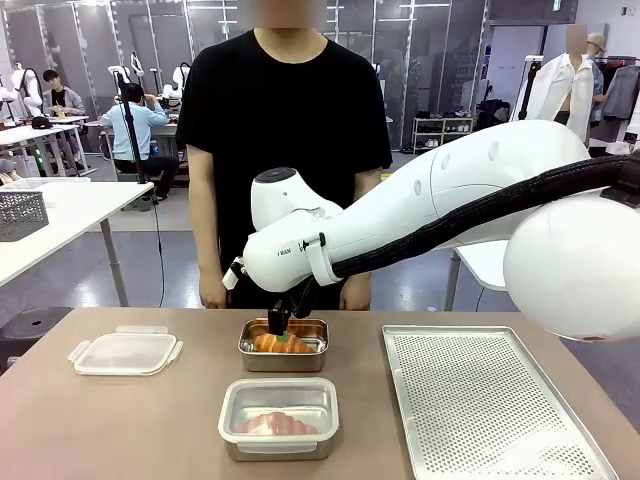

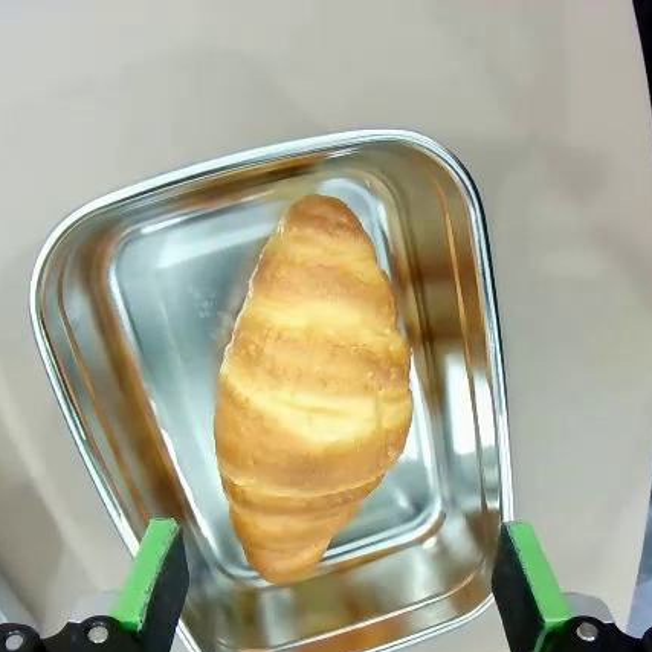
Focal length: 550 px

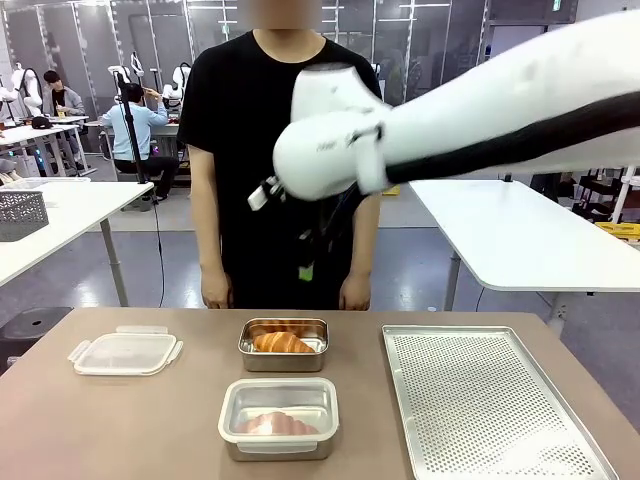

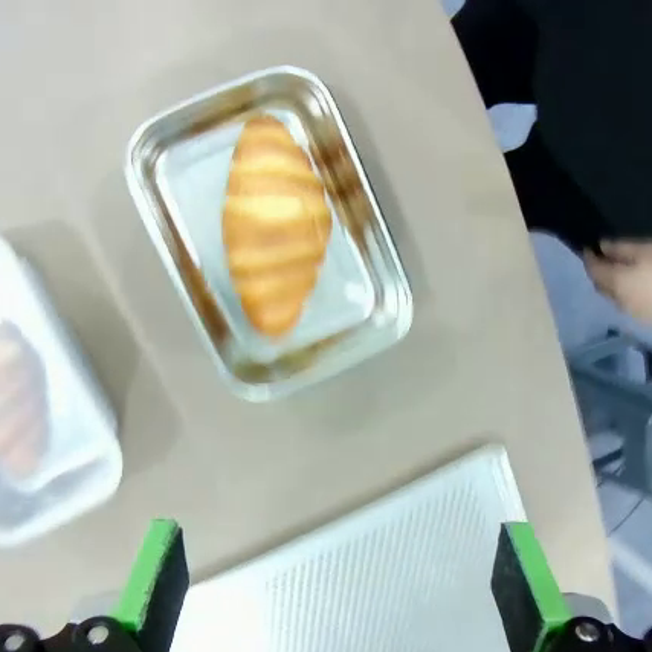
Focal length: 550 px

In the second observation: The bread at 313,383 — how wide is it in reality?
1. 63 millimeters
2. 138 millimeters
1. 63 millimeters
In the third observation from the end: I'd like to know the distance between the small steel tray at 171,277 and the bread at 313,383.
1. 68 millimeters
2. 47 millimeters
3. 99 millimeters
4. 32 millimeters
1. 68 millimeters
